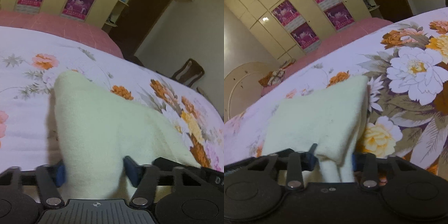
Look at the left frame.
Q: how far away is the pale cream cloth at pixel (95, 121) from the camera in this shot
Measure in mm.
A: 135 mm
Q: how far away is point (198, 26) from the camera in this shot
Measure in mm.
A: 2056 mm
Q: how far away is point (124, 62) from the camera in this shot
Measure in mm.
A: 449 mm
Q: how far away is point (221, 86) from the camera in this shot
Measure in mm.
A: 1720 mm
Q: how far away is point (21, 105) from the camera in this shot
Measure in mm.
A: 162 mm
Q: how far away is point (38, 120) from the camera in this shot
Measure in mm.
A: 161 mm
